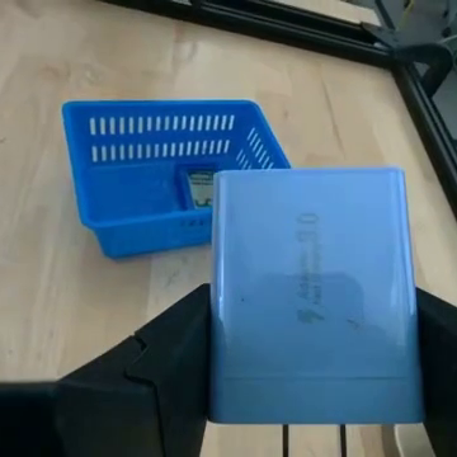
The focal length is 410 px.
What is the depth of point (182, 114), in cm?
32.8
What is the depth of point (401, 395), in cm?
8.0
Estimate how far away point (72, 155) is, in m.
0.266
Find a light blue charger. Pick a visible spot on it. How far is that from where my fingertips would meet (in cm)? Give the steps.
Where the fingertips would meet: pixel (306, 301), depth ≈ 10.9 cm
Light blue charger: pixel (316, 348), depth ≈ 8.1 cm
Ahead = object depth - fingertip depth = 8.1 - 10.9 = -2.8 cm
Right of the fingertips ≈ -0.1 cm
Down from the fingertips ≈ 0.4 cm
Total distance = √(ahead² + right² + down²) = √((-2.8)² + (-0.1)² + 0.4²) = 2.8 cm
